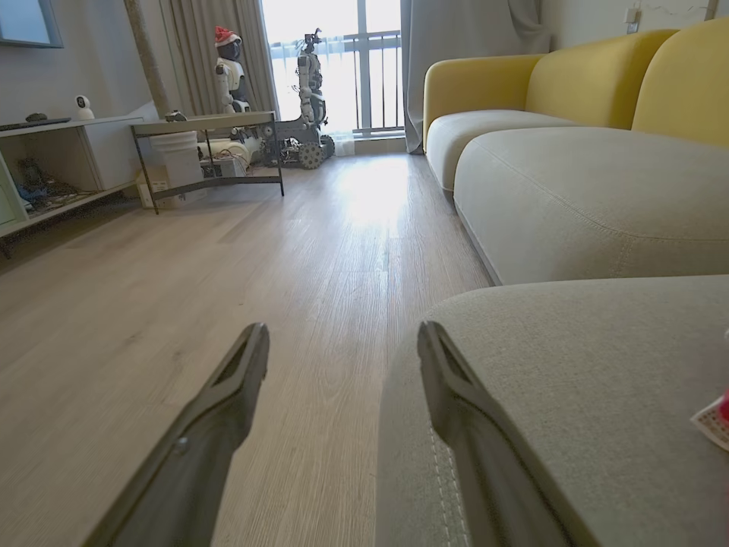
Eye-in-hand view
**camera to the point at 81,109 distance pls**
193.8 centimetres

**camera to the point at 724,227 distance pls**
47.9 centimetres

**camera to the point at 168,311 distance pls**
103.6 centimetres

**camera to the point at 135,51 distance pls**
247.9 centimetres

